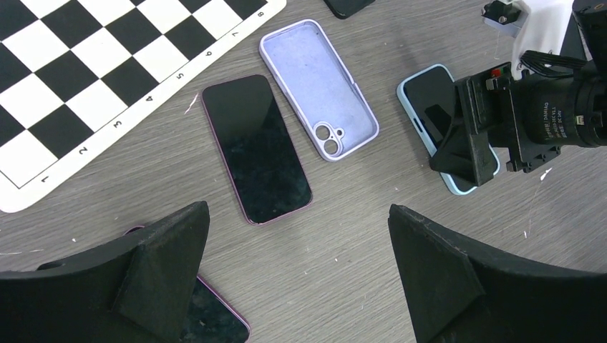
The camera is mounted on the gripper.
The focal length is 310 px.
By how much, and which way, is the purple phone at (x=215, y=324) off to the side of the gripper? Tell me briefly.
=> From here, 7.6cm to the left.
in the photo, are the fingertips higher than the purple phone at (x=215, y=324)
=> Yes.
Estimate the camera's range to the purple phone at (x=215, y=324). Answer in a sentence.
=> It's about 27.8cm away.
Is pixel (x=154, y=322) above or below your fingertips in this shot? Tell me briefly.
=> Pixel (x=154, y=322) appears below the fingertips in the shot.
